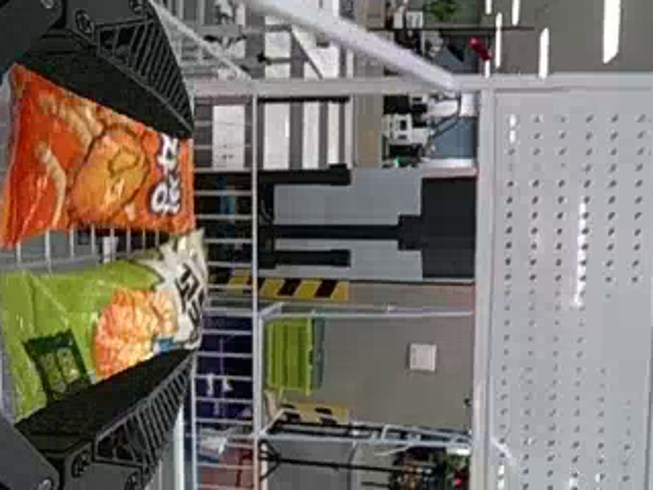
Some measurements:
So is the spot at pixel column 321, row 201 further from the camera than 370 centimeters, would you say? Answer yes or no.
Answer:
no
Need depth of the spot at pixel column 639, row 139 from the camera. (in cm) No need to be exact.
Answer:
It's 41 centimeters away.
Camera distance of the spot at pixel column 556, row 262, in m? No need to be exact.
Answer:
Roughly 0.43 meters from the viewpoint.
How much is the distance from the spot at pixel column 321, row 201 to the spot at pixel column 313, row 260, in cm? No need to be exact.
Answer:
Around 41 centimeters.
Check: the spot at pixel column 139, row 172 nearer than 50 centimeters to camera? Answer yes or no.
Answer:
yes
